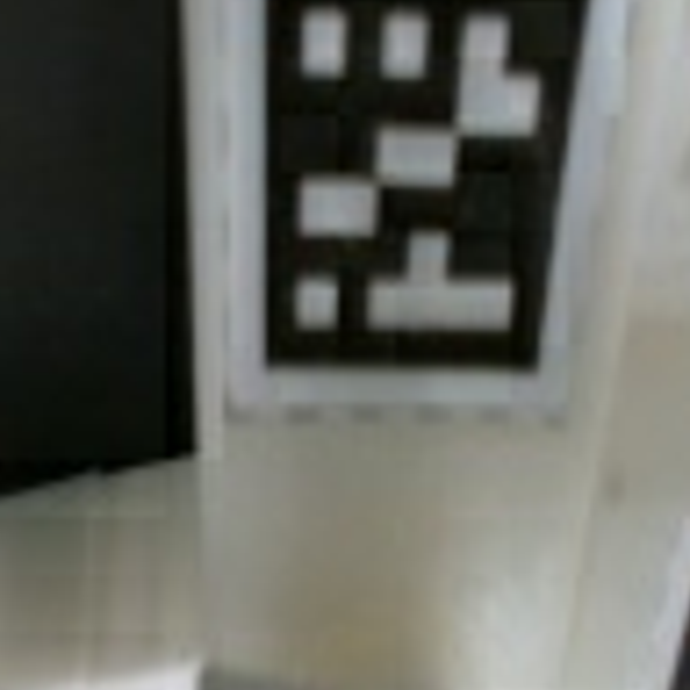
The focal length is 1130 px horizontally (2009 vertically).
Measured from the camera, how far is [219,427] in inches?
3.43

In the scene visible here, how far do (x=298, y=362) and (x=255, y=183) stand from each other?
0.034 ft

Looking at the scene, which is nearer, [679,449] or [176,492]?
[679,449]

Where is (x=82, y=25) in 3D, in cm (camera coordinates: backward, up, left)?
(-19.0, 3.0, 4.4)

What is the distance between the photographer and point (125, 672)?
222 mm

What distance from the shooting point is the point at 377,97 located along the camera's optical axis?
2.93 inches

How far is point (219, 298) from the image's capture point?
81mm

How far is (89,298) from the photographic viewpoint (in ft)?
0.71

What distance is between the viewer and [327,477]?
9.0 centimetres

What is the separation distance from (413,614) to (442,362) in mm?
18

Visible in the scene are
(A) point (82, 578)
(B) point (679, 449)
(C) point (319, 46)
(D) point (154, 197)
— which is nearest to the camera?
(C) point (319, 46)

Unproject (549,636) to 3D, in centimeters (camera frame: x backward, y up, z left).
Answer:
(-10.0, -1.4, -1.8)

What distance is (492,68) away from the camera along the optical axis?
7.4 centimetres

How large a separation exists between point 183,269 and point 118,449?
0.108 ft

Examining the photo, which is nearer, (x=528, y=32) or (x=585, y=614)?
(x=528, y=32)

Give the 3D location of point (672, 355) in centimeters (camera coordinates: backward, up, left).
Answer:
(-9.7, -0.1, -2.8)

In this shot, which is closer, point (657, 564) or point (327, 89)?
point (327, 89)

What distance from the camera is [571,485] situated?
92 millimetres

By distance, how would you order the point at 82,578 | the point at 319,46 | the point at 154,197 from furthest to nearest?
the point at 82,578 → the point at 154,197 → the point at 319,46

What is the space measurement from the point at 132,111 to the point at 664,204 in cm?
12.4

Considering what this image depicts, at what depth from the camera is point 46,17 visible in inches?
7.44
